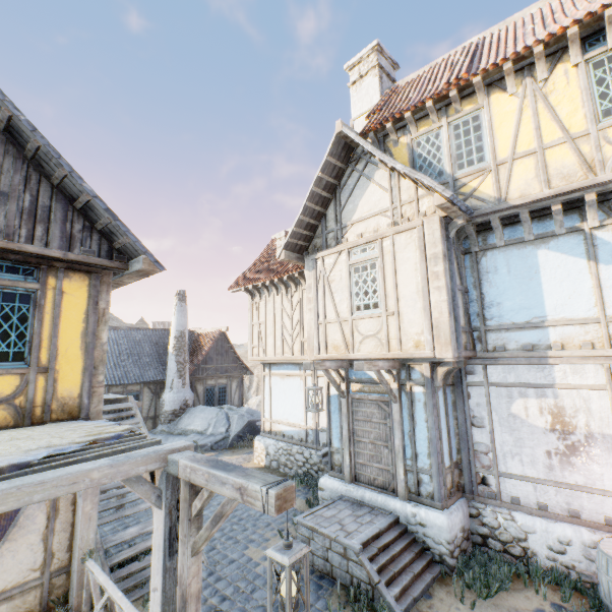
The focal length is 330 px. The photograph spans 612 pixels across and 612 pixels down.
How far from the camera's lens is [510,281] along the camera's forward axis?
6.96 meters

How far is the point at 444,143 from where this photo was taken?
758cm

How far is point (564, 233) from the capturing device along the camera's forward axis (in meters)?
6.40

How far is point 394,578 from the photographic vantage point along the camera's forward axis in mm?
5668

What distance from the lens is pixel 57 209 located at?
5.74m

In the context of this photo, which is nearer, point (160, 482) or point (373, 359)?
point (160, 482)

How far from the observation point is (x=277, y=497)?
2698 millimetres

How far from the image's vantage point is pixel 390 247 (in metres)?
7.65

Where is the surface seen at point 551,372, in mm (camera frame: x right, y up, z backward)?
(4799, -1297, -6371)

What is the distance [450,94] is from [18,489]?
31.6 feet

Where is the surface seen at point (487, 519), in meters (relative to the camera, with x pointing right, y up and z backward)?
(3.68, -4.33, -6.63)

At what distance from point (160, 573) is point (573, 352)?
7459 millimetres

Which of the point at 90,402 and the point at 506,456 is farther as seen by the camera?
the point at 506,456

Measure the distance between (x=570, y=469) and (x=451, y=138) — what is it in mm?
7193

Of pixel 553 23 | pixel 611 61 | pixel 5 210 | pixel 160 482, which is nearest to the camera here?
pixel 160 482

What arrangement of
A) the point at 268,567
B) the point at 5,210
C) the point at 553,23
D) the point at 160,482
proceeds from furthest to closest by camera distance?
the point at 553,23, the point at 5,210, the point at 160,482, the point at 268,567

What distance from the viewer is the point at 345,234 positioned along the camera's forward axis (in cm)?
898

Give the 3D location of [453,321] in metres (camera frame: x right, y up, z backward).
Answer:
(3.07, -0.32, -6.76)

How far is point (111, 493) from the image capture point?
7.03m

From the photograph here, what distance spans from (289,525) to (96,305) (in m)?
6.78

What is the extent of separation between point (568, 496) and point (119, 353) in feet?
62.1

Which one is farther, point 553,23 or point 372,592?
point 553,23

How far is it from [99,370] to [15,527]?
8.40 ft
